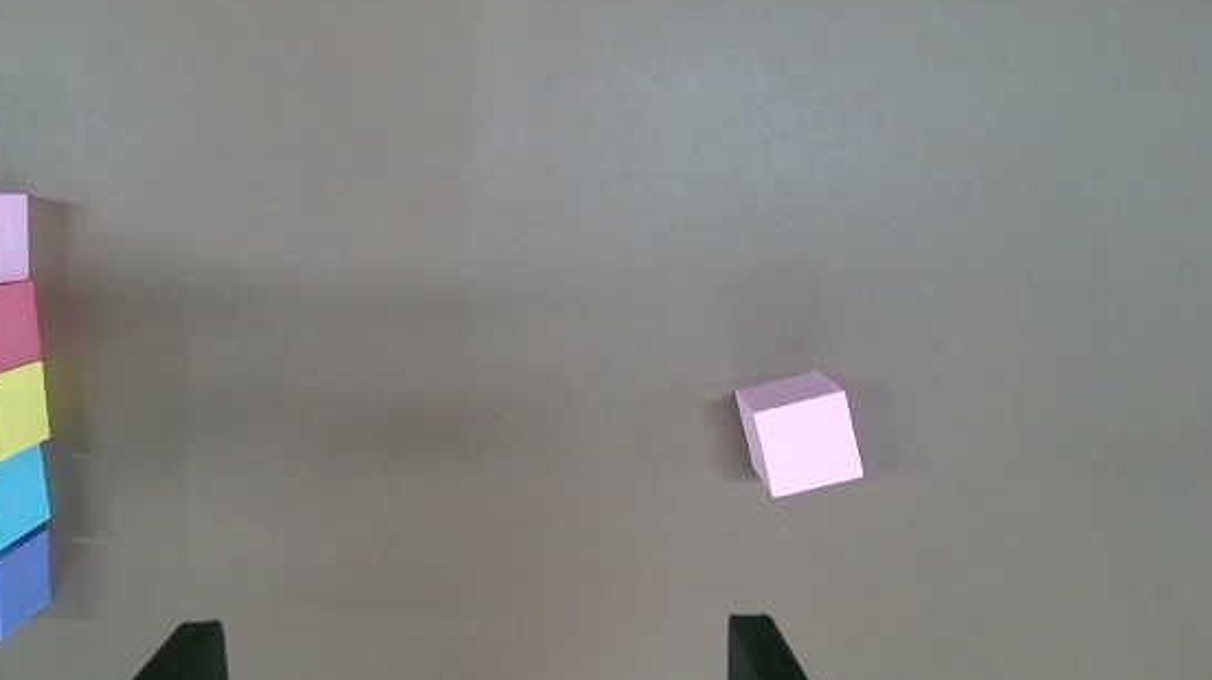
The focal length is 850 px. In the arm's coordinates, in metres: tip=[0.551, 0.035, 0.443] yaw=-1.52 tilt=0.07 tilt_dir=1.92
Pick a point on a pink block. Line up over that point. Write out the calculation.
Pink block: at (795, 417)
Going straight down, the gripper lands at: (553, 322)
Gap right in the image: about 0.156 m
Gap up in the image: about -0.055 m
Image right, in the arm's axes = (cos(yaw), sin(yaw)) = (cos(-1.52), sin(-1.52)) = (0.051, -0.999)
Image up, in the arm's axes = (-sin(yaw), cos(yaw)) = (0.999, 0.051)
Move = gap right * image right + gap up * image up = 0.156 * (0.051, -0.999) + (-0.055) * (0.999, 0.051) = (-0.047, -0.159) m
Target = tip + move = (0.551, 0.035) + (-0.047, -0.159) = (0.504, -0.124) m
Length of the move = sqrt((-0.047)^2 + (-0.159)^2) = 0.166 m
Already lined up (within 0.02 m)? 0.166 >= 0.02, so no
